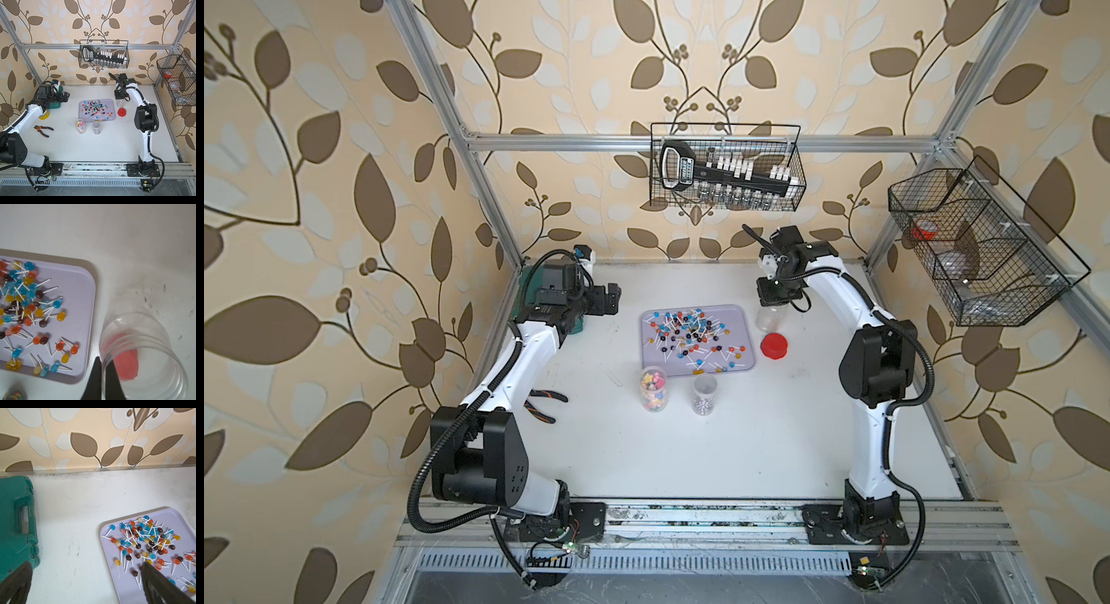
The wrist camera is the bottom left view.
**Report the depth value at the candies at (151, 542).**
33.0 centimetres

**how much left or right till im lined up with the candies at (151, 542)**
Right by 19.5 centimetres

